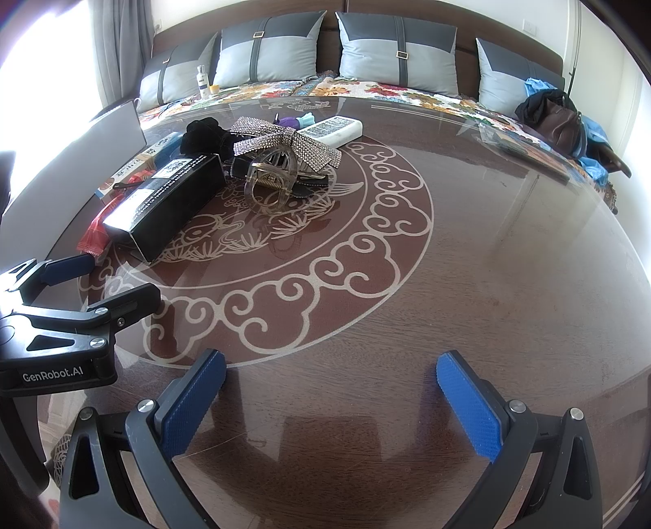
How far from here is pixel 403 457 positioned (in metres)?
0.09

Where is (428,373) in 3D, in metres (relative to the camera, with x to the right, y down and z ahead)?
(0.048, 0.046, 0.109)

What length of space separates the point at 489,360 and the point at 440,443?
0.05 meters

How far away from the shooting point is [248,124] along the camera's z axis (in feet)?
0.50

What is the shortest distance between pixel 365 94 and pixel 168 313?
0.86m

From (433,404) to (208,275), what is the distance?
0.15 meters

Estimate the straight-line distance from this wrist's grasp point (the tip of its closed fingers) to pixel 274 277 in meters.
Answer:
0.05

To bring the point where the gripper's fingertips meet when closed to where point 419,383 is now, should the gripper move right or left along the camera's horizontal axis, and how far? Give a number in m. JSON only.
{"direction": "right", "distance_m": 0.042}

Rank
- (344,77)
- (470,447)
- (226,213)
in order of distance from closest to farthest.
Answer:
(470,447) < (226,213) < (344,77)

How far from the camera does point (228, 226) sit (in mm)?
170

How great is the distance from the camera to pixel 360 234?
0.16 meters

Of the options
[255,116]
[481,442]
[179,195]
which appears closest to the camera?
[481,442]

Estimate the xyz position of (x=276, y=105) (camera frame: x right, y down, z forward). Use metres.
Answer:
(-0.098, -0.318, 0.371)

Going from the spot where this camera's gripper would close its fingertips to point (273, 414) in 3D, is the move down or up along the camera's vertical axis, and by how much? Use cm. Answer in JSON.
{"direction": "down", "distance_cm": 2.4}

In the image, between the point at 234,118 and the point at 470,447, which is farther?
the point at 234,118

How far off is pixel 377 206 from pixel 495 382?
144mm

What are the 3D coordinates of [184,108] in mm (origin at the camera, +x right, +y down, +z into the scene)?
(-604, -710, 733)

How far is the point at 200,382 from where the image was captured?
0.08 meters

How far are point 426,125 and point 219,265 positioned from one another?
35.7cm

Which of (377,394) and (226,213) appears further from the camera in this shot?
(226,213)

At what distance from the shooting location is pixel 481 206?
0.621ft

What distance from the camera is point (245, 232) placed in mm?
166

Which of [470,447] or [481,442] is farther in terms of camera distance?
[470,447]

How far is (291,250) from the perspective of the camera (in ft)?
0.51

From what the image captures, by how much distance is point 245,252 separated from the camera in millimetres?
155

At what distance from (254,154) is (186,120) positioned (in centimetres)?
41.1

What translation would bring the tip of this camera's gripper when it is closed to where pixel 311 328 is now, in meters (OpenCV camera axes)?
(-0.010, -0.011, -0.005)
